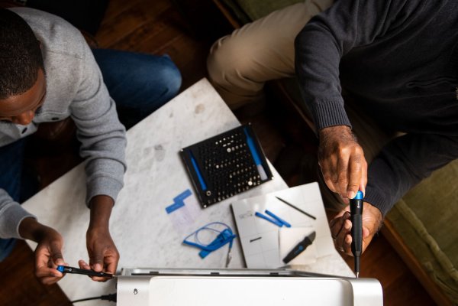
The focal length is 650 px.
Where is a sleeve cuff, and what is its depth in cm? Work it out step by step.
Pixel: (330, 115)
Opposite edges: (312, 114), (347, 116)
Size in the image = √((347 − 312)² + (116 − 114)²) = 35 px
Actual size ≈ 7.5 cm
Depth = focal length × actual size / size in the image = 650 × 7.5 / 35 = 139.3 cm
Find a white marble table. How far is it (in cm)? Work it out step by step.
Pixel: (151, 198)
Opposite edges: (32, 246), (238, 125)
Size in the image = √((238 − 32)² + (246 − 125)²) = 239 px
Actual size ≈ 56.6 cm
Depth = focal length × actual size / size in the image = 650 × 56.6 / 239 = 153.9 cm
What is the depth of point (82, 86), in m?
1.501
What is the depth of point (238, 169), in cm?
154.4
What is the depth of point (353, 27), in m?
1.431
